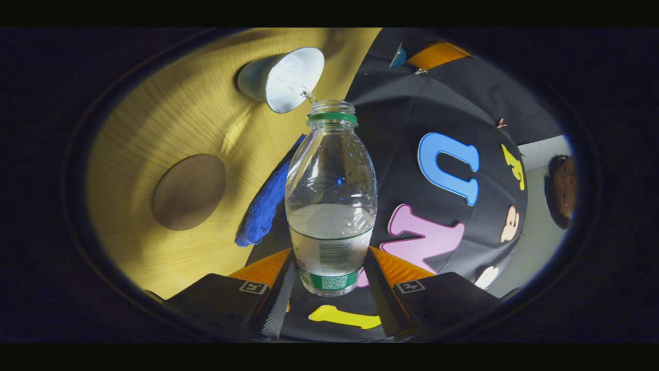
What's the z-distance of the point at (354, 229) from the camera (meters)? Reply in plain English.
The distance from the camera to the point at (354, 229) is 0.10 meters.
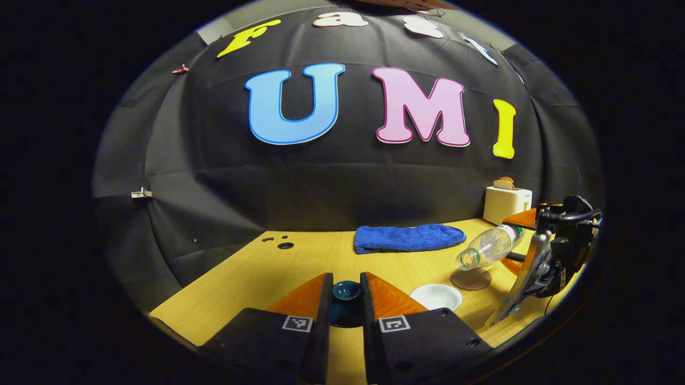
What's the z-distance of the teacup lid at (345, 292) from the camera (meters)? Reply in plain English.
The distance from the camera to the teacup lid at (345, 292) is 0.12 meters.
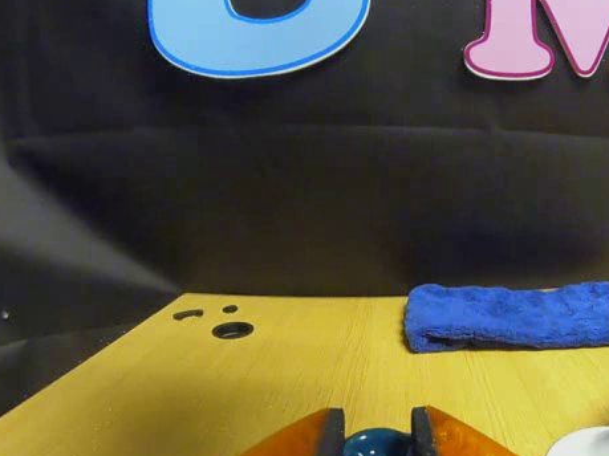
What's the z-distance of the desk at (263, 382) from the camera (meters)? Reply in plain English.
The distance from the camera to the desk at (263, 382) is 0.42 meters.
